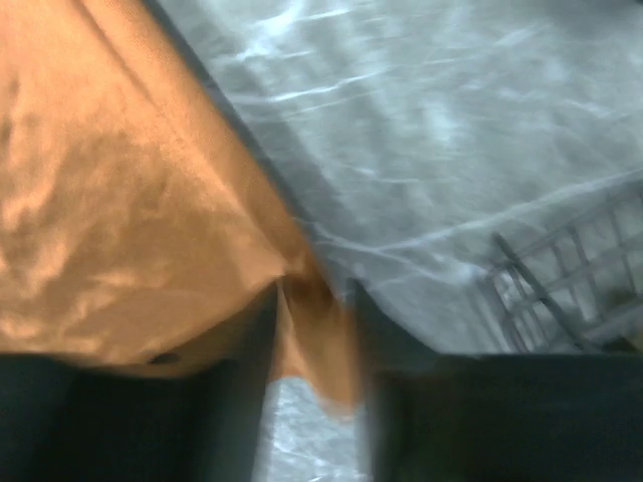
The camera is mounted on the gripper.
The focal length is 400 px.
The left/right displacement of the cloth at <146, 231> relative to the tool tip is 7 centimeters left.
Ignoring sideways offset, the cloth at <146, 231> is ahead of the fingertips along the gripper's axis by 3 centimeters.
